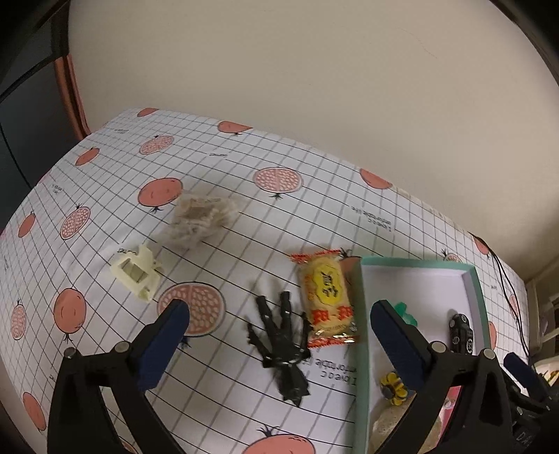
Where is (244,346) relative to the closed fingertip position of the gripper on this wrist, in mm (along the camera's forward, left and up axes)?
(53, 32, -66)

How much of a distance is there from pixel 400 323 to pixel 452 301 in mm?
253

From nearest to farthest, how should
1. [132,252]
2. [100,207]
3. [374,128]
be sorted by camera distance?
[132,252] → [100,207] → [374,128]

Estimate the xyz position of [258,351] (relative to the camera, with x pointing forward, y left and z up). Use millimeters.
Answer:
(183, 19, -105)

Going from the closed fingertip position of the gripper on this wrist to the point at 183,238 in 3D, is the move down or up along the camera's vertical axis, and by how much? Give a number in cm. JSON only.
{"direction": "up", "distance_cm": 3.7}

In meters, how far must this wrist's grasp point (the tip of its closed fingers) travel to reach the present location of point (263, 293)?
0.088

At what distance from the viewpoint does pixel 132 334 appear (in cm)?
16.9

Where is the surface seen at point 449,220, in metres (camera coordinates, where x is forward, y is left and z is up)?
(0.321, -0.334, 0.038)

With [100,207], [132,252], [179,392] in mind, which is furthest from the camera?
[100,207]

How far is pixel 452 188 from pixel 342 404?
43.0 centimetres

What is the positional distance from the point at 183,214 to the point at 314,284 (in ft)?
0.513

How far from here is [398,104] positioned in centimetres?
27.3

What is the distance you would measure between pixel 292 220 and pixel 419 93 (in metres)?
0.313

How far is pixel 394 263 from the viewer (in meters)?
0.228

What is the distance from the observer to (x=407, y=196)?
13.14 inches

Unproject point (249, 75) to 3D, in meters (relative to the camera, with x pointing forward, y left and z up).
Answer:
(0.338, 0.057, 0.332)

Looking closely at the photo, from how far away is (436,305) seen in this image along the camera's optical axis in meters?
0.221

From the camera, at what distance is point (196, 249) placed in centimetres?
23.3

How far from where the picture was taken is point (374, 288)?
0.747ft

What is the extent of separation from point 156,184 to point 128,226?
8.2 cm

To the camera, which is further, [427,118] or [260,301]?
[427,118]

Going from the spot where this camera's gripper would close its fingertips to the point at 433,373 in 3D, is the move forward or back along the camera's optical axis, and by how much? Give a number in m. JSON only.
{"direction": "back", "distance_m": 0.083}

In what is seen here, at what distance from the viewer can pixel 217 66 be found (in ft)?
1.126

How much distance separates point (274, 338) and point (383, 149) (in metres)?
0.365

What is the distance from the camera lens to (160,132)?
364 millimetres

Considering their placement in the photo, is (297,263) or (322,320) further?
(297,263)

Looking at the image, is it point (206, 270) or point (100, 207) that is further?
point (100, 207)
